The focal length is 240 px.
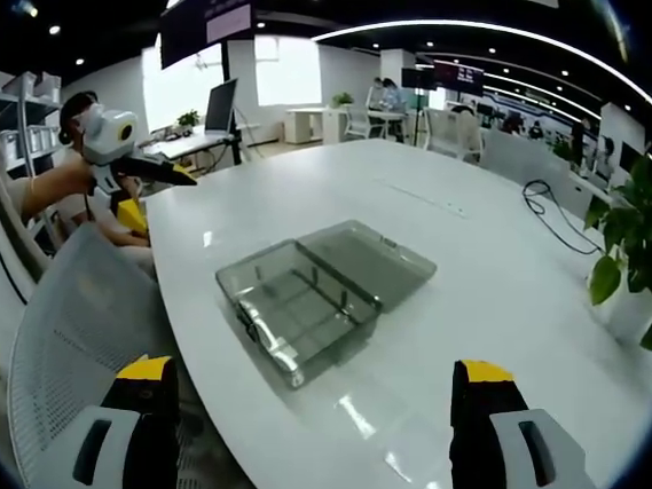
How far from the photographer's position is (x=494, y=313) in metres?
0.26

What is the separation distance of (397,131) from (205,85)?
3.63 meters

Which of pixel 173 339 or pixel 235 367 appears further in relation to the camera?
pixel 173 339

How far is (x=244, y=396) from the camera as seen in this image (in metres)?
0.19

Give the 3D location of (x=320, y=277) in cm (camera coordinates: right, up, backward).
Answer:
(-0.7, -4.1, -30.0)

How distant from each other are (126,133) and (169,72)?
15.986 feet

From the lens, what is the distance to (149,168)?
0.27m

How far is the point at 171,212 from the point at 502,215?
0.85 meters

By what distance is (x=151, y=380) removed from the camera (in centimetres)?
6.3

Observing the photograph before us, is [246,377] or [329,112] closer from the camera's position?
[246,377]

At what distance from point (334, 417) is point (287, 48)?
5919mm

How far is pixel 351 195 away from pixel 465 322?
0.39 metres

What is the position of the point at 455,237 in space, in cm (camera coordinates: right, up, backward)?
(24.4, 1.5, -41.0)

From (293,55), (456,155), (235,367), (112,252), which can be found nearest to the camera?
(235,367)

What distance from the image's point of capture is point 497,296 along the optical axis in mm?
285

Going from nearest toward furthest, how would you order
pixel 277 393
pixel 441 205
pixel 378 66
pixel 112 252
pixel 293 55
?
pixel 277 393 < pixel 112 252 < pixel 441 205 < pixel 293 55 < pixel 378 66

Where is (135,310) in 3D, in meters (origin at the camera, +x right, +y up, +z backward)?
(-0.248, -0.084, -0.236)

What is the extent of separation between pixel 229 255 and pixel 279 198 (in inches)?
8.82

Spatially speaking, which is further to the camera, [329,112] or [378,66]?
[378,66]

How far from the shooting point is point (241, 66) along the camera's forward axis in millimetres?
3737

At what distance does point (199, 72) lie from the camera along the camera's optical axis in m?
3.26

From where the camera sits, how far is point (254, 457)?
0.449 ft

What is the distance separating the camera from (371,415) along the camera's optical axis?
0.17 meters
